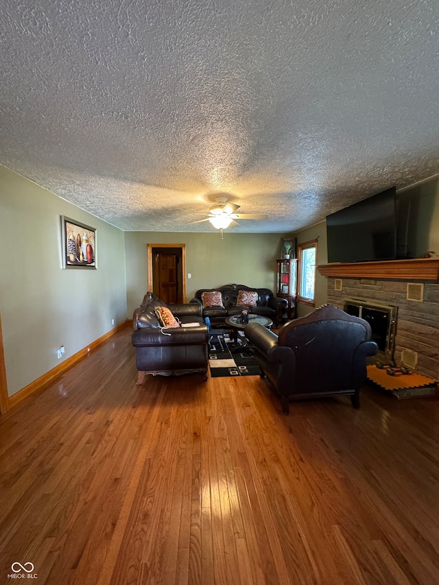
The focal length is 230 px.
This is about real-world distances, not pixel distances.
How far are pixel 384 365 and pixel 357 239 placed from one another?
5.94 ft

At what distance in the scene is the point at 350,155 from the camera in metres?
2.13

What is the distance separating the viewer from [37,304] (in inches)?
109

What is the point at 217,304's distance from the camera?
5652 millimetres

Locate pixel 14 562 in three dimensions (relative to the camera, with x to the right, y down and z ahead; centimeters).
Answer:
(-98, 129, 110)

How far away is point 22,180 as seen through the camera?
2543 millimetres

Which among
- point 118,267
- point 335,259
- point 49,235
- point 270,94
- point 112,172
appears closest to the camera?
point 270,94

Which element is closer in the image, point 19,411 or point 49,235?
point 19,411

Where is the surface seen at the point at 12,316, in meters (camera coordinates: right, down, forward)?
(-2.16, 0.25, 2.40)

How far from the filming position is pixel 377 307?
11.0 ft

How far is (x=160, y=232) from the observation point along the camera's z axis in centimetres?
607

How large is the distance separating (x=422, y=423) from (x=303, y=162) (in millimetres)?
2664

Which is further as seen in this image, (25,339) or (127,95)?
(25,339)

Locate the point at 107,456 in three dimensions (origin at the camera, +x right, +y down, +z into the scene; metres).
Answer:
(-0.84, 1.23, 1.74)

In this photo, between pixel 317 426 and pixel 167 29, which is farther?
pixel 317 426

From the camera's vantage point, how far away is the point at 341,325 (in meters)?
2.11

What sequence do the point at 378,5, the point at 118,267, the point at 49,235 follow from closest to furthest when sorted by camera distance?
the point at 378,5 < the point at 49,235 < the point at 118,267

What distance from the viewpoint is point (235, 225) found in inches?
197

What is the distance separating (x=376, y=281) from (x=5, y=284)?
459 centimetres

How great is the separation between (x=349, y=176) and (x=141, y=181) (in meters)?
2.38

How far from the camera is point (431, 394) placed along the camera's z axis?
2.53m

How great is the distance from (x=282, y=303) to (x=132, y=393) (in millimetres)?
3967

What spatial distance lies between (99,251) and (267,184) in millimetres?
3433
